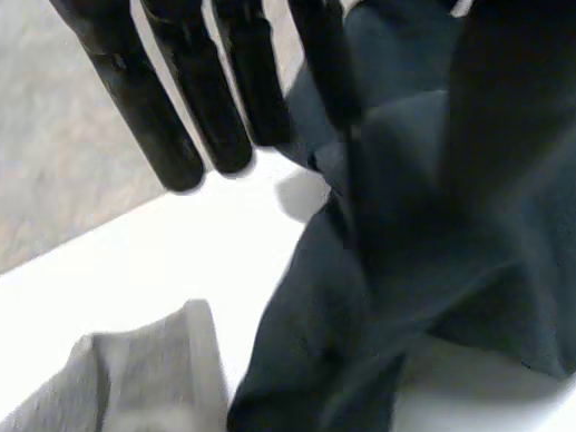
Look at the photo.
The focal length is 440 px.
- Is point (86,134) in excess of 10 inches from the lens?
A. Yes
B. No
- A
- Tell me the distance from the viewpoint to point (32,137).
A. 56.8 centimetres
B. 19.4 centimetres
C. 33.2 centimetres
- A
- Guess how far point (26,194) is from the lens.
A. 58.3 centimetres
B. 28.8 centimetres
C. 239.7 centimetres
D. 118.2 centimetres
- A
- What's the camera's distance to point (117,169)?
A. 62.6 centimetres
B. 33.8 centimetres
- A
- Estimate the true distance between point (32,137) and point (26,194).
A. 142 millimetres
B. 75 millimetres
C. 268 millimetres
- B
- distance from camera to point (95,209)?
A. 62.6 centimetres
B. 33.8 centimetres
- A
